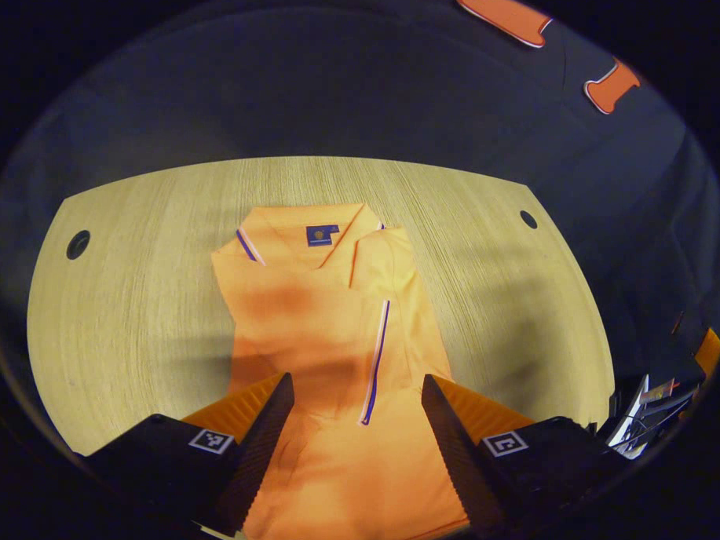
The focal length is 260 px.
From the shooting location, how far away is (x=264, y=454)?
0.258 feet

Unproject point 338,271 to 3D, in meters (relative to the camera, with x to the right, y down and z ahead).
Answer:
(-0.024, 0.001, 0.271)

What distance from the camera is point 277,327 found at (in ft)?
0.752

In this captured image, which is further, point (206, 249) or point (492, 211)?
point (492, 211)

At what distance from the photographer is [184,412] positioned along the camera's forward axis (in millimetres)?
163

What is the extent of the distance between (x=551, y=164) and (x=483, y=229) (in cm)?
37.6

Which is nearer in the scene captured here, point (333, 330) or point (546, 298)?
point (333, 330)

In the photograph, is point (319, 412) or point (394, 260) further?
point (394, 260)

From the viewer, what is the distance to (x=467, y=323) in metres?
0.283

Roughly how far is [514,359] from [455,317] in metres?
0.117

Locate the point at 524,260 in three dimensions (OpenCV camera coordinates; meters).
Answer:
(0.289, -0.023, 0.374)

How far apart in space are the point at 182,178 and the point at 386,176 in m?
0.337

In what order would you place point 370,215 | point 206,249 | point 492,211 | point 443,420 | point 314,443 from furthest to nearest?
point 492,211
point 370,215
point 206,249
point 314,443
point 443,420

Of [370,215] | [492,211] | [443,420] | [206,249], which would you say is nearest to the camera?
[443,420]

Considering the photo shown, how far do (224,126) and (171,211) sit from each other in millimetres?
156

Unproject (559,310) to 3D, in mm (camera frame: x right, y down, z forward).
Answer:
(360, 78, 342)

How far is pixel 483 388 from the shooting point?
0.244 m

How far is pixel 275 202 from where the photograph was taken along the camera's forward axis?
312 mm

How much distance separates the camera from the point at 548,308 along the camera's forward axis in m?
0.335

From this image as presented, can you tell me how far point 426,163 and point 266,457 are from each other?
51.7 centimetres

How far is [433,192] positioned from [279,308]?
12.76 inches

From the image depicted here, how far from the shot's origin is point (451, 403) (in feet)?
0.346

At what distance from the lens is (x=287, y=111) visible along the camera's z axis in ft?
0.894
